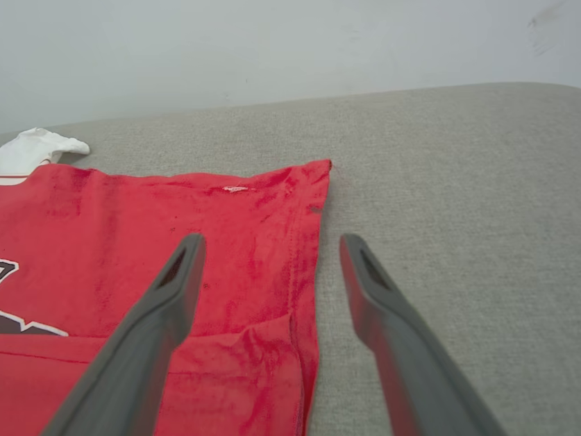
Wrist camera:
### Depth to the spot at pixel (132,196), please. Measure in cm.
28.1

### The spot at pixel (455,295) — depth? Measure in cm.
19.8

### Which one is farther, camera-wise: the spot at pixel (551,96) or the spot at pixel (232,281)?
spot at pixel (551,96)

### Along the viewing direction, how far away is the spot at pixel (450,312)? Measure in cm.
19.0

### Compute the depth of the spot at pixel (103,73) in camera coordinates. Measure in cm.
54.7

### What is the distance between the spot at pixel (132,196) and the spot at pixel (232,281), measured point to point? Measure in cm.
13.4

### What distance separates the spot at pixel (411,405) from the camera? Measure in cm.
6.3

